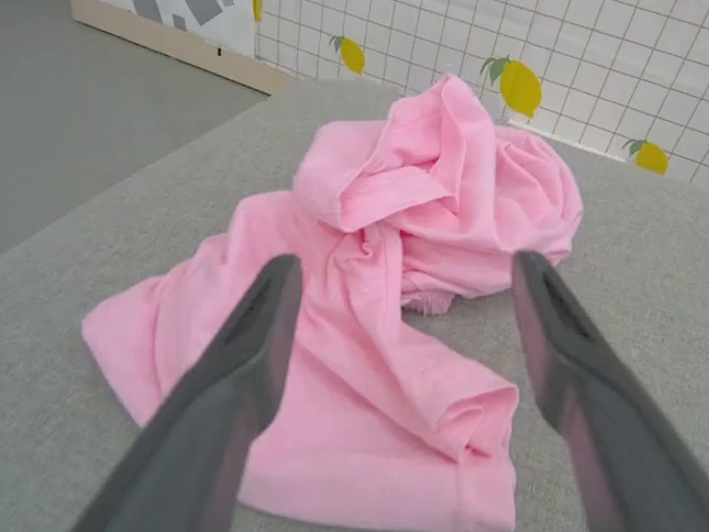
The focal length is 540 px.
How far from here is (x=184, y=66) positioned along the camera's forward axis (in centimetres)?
129.2

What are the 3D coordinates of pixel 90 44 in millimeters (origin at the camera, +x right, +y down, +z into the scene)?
(-658, -555, 1330)

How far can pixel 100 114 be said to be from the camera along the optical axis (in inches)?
43.51

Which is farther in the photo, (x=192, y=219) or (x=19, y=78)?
(x=19, y=78)

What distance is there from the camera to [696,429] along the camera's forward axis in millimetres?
239

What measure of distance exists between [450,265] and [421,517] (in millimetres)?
109

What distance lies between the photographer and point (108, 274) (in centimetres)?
29.3

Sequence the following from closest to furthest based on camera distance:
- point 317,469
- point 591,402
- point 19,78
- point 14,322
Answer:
1. point 591,402
2. point 317,469
3. point 14,322
4. point 19,78

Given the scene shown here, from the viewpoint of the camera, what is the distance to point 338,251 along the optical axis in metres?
0.244

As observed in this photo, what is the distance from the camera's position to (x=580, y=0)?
31.07 inches

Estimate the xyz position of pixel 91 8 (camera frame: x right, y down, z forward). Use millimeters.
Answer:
(-646, -636, 1302)

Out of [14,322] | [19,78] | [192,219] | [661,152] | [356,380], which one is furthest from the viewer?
[19,78]

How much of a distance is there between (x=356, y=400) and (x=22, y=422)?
5.45 inches

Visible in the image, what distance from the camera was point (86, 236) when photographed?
323 mm

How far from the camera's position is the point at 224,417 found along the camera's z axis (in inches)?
3.02

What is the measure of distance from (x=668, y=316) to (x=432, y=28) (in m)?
0.785

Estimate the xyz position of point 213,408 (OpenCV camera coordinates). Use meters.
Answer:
(-0.019, 0.020, 0.077)

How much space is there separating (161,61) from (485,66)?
81.3cm

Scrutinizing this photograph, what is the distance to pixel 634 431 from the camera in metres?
0.069

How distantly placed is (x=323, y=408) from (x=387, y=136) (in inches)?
5.13

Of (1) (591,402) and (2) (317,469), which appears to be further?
(2) (317,469)

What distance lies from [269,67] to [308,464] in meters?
1.084

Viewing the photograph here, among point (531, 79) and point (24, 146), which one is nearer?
point (531, 79)
